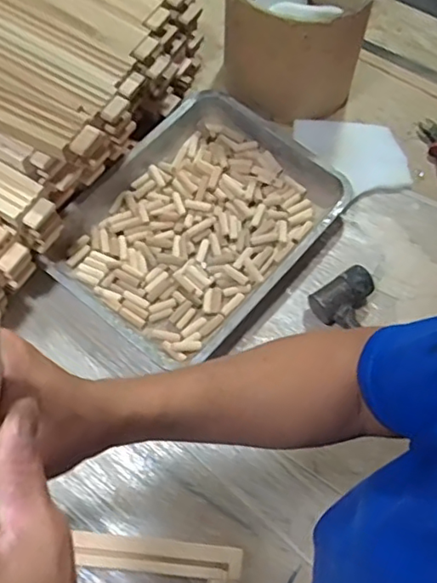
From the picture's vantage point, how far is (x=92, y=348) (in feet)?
2.568

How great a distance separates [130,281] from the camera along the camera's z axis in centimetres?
81.8

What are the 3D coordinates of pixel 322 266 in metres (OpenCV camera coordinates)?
(0.150, -0.035, 0.848)

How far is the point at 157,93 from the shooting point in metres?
0.898

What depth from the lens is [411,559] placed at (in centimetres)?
29.9

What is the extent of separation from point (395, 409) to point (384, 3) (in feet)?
4.361

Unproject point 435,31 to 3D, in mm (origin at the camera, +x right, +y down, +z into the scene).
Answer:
(543, -647, 1507)

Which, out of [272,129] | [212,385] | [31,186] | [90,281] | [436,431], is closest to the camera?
[436,431]

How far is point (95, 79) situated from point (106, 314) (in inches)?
12.21

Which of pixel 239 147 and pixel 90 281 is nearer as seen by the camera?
pixel 90 281

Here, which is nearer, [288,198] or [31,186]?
[31,186]

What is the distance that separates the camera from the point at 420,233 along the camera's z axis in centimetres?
86.9

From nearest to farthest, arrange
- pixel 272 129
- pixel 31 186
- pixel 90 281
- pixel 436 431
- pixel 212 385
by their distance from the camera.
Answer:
pixel 436 431 < pixel 212 385 < pixel 31 186 < pixel 90 281 < pixel 272 129

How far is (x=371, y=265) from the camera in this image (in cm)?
84.3

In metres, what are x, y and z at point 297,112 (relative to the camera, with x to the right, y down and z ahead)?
(0.128, -0.286, 0.965)

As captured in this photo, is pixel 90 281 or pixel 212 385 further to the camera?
pixel 90 281

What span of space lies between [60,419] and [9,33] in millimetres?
668

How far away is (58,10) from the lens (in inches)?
32.94

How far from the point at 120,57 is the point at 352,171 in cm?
37.2

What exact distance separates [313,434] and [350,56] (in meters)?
0.628

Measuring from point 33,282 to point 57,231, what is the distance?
0.291 ft

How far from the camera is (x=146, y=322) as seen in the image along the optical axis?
0.794m

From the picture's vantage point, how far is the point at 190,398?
38.4 cm
